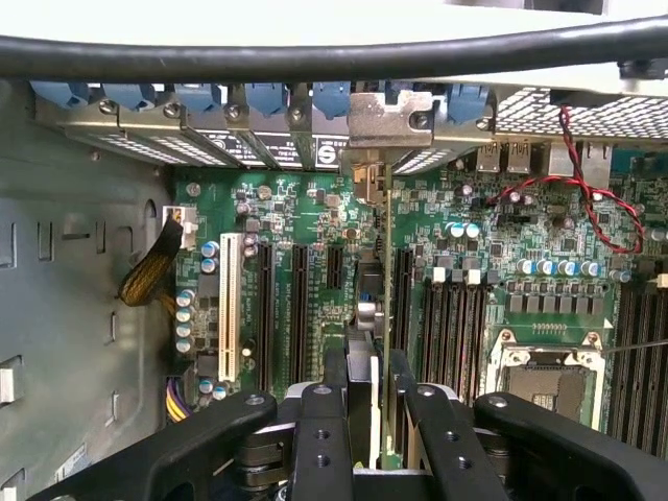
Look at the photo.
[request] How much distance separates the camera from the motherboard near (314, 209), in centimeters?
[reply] Maybe 24.6 centimeters.
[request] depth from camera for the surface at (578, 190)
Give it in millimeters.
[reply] About 248 millimeters from the camera.
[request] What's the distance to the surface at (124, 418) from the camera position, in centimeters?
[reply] Estimated at 20.7 centimeters.
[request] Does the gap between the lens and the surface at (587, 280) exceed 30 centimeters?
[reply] No
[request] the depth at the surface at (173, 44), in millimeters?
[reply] I'd say 89 millimeters.
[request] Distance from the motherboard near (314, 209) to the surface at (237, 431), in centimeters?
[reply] About 16.7 centimeters apart.
